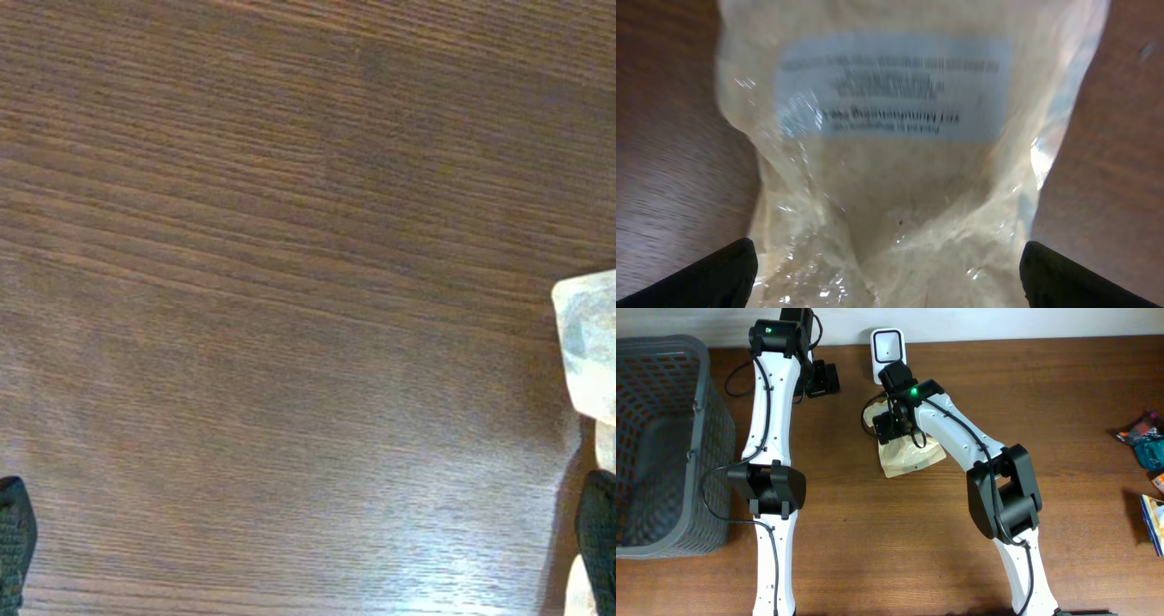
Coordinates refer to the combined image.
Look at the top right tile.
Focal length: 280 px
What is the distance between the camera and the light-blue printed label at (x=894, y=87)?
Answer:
11.7 centimetres or so.
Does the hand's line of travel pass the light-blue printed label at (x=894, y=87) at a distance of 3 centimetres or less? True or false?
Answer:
False.
